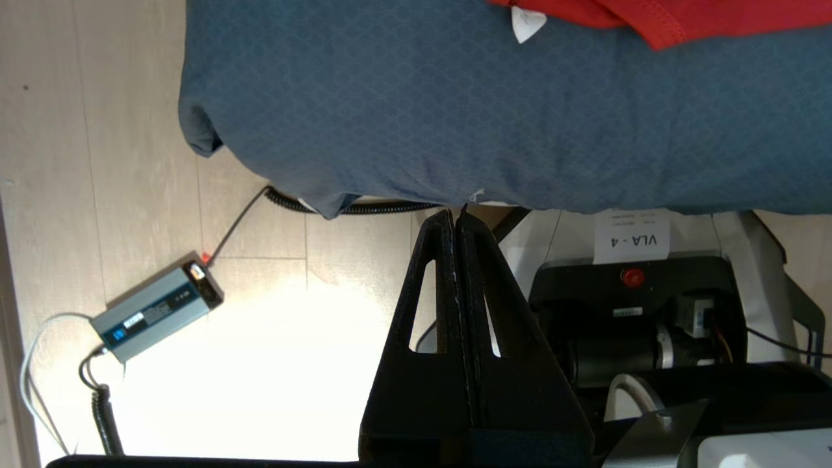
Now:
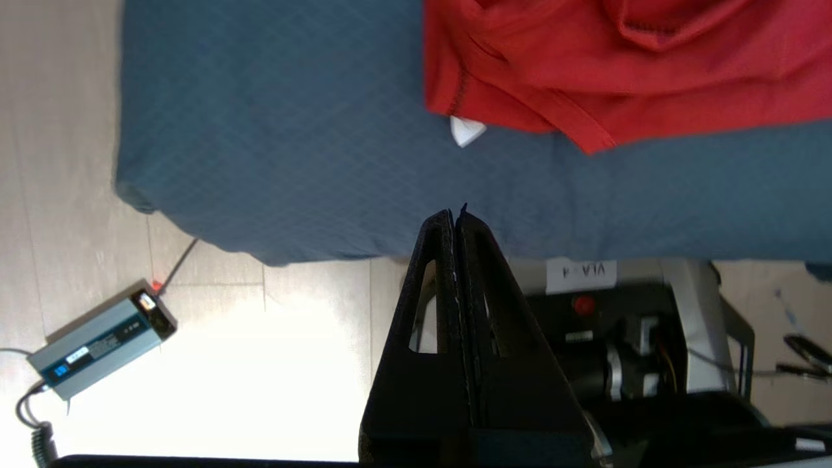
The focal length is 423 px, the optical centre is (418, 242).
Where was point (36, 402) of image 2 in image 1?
[96, 364]
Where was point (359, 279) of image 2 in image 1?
[399, 255]
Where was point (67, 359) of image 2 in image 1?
[125, 323]
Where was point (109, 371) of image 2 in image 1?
[160, 338]
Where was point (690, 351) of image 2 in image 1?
[751, 331]
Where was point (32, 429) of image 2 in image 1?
[93, 390]
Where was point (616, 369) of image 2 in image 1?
[667, 351]
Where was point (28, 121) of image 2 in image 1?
[97, 98]
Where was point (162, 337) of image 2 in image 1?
[210, 306]
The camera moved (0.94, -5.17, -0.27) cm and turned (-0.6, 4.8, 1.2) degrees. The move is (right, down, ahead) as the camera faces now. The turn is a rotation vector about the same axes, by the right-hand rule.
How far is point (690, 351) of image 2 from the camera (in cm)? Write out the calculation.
In image 1: (751, 331)
Lens distortion: small
Without the rotation = (751, 331) rotated by (0.6, -4.8, -1.2) degrees = (698, 315)
Parallax in y = 315 - 351 = -36 px
Pixels from centre = 315 - 242 = 73 px
Depth = (focal length * move down - pixels from centre * move ahead) / parallax = (423 * (-5.17) - 73 * (-0.27)) / (-36) = (-2186.91 - (-19.71)) / (-36) = -2167.2 / (-36) = 60.2 cm
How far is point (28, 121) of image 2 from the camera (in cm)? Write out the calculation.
In image 1: (97, 98)
Lens distortion: small
Without the rotation = (97, 98) rotated by (0.6, -4.8, -1.2) degrees = (33, 90)
Parallax in y = 90 - 121 = -31 px
Pixels from centre = 90 - 242 = -152 px
Depth = (focal length * move down - pixels from centre * move ahead) / parallax = (423 * (-5.17) - (-152) * (-0.27)) / (-31) = (-2186.91 - 41.04) / (-31) = -2227.95 / (-31) = 71.9 cm
